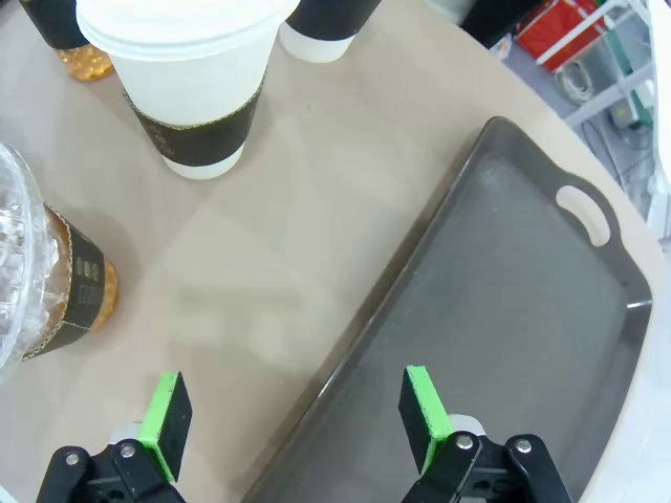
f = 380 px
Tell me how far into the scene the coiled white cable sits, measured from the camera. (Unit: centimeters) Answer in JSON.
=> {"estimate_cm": 183.1}
